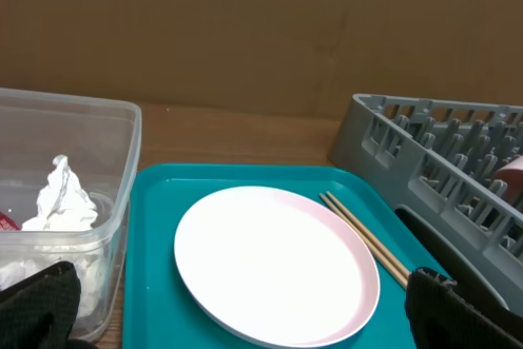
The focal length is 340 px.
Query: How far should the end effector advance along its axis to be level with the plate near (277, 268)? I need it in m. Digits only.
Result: 0.169
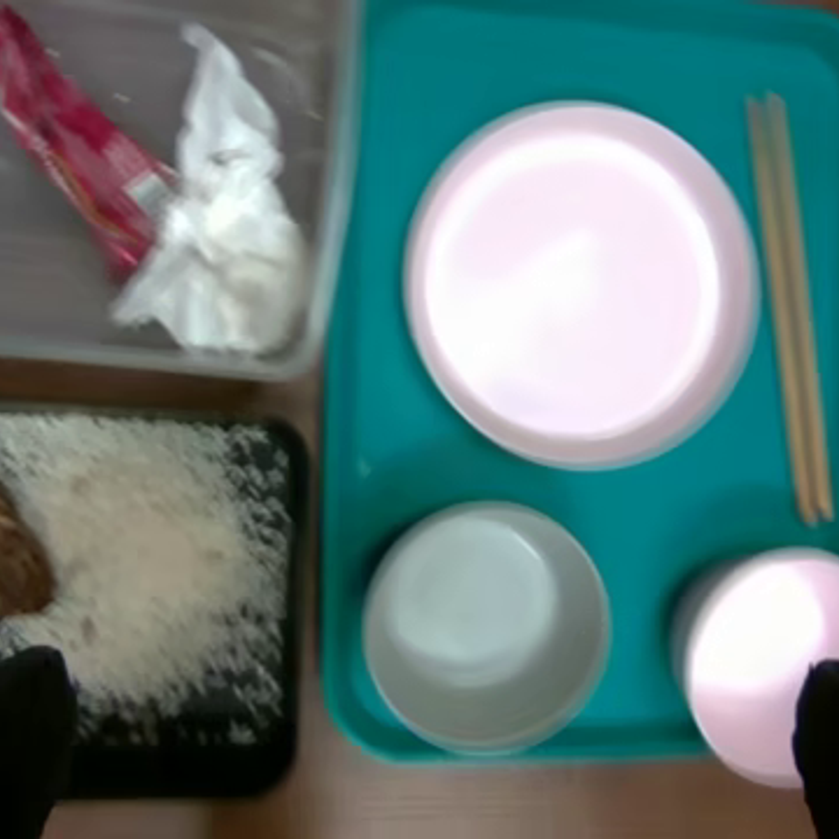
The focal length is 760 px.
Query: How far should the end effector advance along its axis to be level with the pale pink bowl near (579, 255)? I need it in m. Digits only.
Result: 0.334
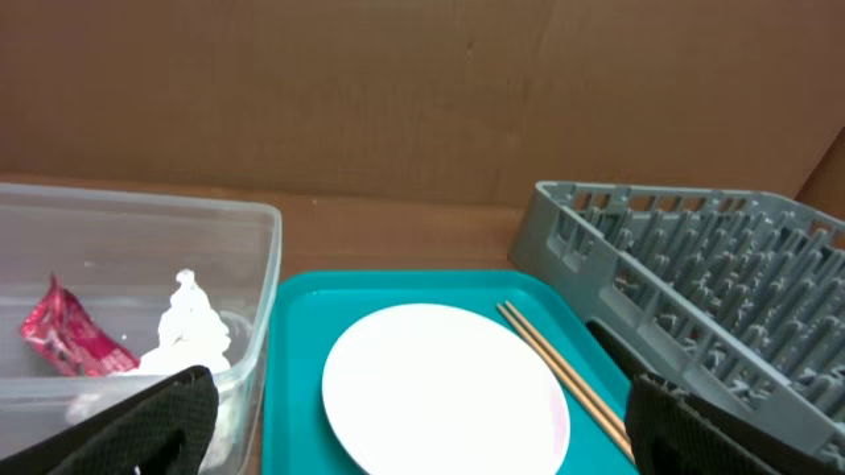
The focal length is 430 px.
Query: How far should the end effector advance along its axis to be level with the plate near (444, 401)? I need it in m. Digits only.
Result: 0.173
